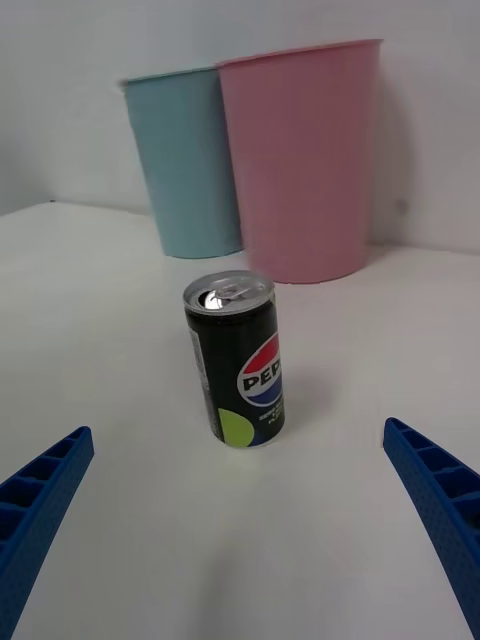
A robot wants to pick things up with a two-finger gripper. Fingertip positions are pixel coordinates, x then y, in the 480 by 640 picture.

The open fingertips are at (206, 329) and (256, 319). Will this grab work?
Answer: No

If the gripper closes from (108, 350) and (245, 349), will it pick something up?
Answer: No

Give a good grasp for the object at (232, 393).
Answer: [[174, 343], [296, 326]]

